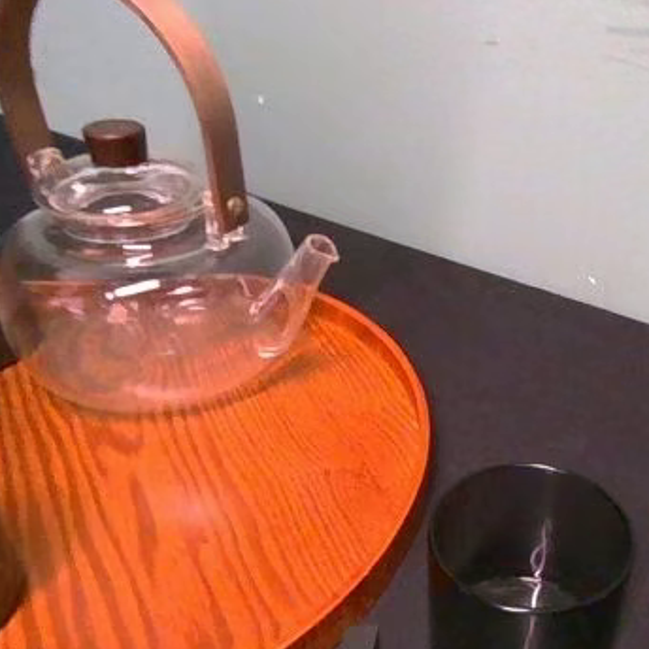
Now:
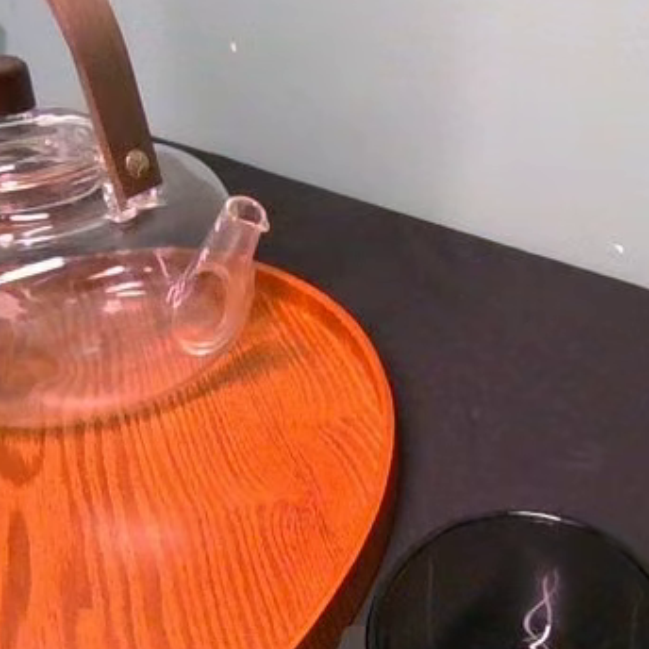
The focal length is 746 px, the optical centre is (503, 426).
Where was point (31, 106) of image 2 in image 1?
[144, 160]
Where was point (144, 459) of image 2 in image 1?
[226, 438]
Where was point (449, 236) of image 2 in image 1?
[449, 267]
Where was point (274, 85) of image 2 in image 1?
[297, 135]
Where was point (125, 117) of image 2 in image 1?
[232, 170]
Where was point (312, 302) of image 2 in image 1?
[347, 319]
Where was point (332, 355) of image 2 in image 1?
[366, 361]
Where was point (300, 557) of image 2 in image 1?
[363, 508]
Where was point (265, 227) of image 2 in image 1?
[335, 258]
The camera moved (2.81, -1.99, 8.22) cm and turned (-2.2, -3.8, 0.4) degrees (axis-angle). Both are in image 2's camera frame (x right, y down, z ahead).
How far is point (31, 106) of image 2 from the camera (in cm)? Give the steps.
Match in image 1: (144, 160)
Lens distortion: too large to triangulate
Estimated depth ≈ 27.0 cm
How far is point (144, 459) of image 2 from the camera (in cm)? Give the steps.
Match in image 1: (226, 438)
Lens distortion: small
Without the rotation = (226, 438) rotated by (2.2, 3.8, -0.4) degrees = (281, 411)
Parallax in x = 281 - 144 = 137 px
Pixels from centre = 281 - 503 = -222 px
Depth = (focal length · move right - pixels from centre · move ahead) / parallax = (746 · 2.81 - (-222) · 8.22) / 137 = (2096.26 - (-1824.84)) / 137 = 3921.1 / 137 = 28.6 cm
